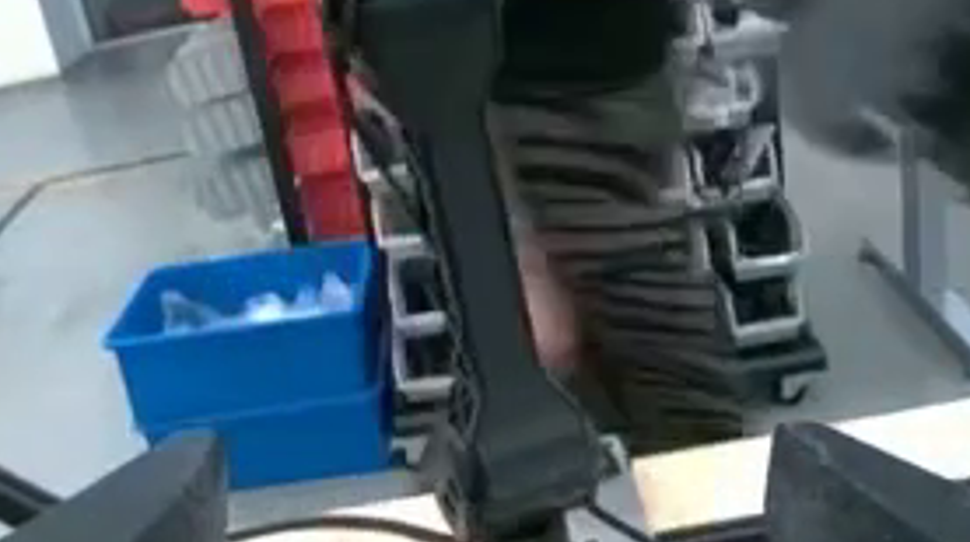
The camera depth at the blue bin at (225,372) is 233 cm.
The blue bin at (225,372) is approximately 55 cm in width.
